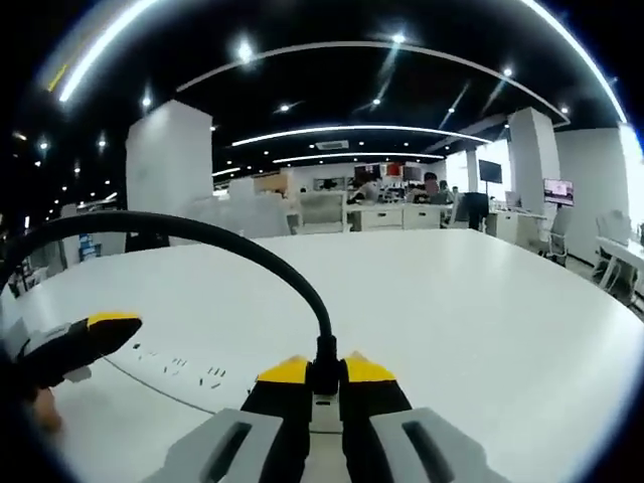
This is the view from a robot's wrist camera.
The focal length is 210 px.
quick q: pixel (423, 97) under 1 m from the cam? no
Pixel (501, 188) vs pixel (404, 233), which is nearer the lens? pixel (404, 233)
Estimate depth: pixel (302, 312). 0.23 m
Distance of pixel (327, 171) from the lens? 5.26 m
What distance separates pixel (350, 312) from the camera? 0.22 m
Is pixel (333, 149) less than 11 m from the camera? yes
